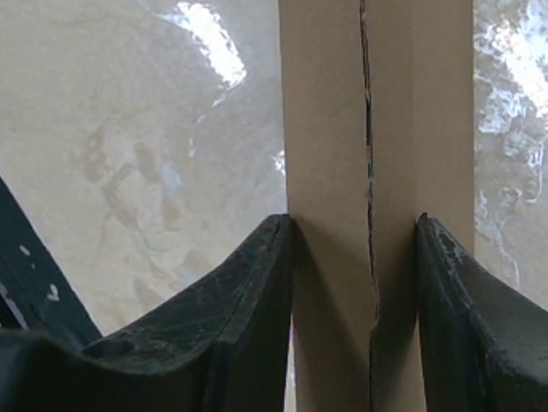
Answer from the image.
> please estimate depth for the spot at pixel x=10, y=119
31.5 cm
> closest to cam between the spot at pixel x=317, y=68 and the spot at pixel x=240, y=132?
the spot at pixel x=317, y=68
> the camera and the spot at pixel x=421, y=256 less than 20 cm apart?
yes
> For this image, determine the depth of the spot at pixel x=384, y=171.
13.0 cm
